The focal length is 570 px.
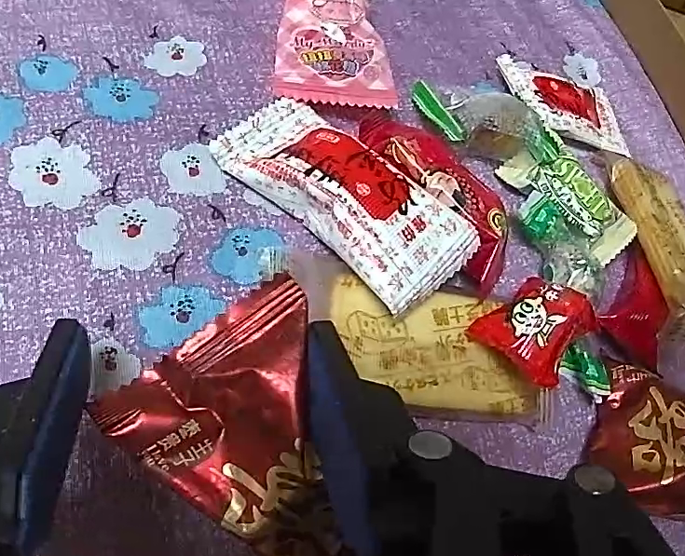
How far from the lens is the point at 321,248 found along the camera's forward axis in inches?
6.54

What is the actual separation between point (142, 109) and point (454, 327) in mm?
114

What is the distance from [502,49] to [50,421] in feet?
0.792

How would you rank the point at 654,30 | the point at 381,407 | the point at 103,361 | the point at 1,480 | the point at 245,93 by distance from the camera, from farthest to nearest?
the point at 654,30, the point at 245,93, the point at 103,361, the point at 381,407, the point at 1,480

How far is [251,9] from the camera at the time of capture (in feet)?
0.638

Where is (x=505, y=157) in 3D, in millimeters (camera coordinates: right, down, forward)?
(62, -42, 206)

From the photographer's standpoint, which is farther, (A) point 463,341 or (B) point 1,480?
(A) point 463,341

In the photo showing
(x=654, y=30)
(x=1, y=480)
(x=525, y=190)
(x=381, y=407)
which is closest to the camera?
(x=1, y=480)

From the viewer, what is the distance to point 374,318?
0.153 m

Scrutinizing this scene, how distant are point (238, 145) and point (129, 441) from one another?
92 mm

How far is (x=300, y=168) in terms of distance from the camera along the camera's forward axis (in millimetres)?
155

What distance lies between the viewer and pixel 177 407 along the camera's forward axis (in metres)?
0.119

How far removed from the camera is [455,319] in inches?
6.46

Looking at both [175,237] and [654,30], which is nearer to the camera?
[175,237]

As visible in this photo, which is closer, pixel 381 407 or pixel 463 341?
pixel 381 407

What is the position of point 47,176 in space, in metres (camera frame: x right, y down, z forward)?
(-0.081, -0.027, 0.142)

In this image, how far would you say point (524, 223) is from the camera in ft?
0.619

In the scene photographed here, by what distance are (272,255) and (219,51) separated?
0.255ft

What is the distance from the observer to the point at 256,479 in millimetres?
115

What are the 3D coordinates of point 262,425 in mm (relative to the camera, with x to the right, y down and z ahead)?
(-16, 32, 119)

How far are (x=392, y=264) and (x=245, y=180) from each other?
5.0 centimetres

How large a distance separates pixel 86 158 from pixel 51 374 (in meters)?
0.081

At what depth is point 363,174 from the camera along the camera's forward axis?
0.156m
